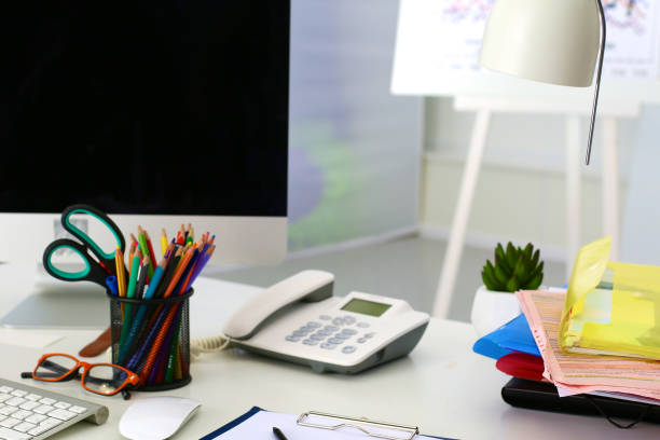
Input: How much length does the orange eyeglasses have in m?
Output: Roughly 0.13 m.
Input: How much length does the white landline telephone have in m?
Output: Roughly 0.23 m.
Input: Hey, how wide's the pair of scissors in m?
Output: Roughly 0.08 m.
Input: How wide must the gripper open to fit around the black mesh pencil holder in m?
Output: Roughly 0.09 m.
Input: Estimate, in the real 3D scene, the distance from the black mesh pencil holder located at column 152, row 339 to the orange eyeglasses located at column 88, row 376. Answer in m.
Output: Roughly 0.08 m.
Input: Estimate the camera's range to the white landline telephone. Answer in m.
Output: Roughly 1.41 m.
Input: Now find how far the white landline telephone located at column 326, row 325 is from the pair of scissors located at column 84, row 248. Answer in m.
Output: Roughly 0.31 m.
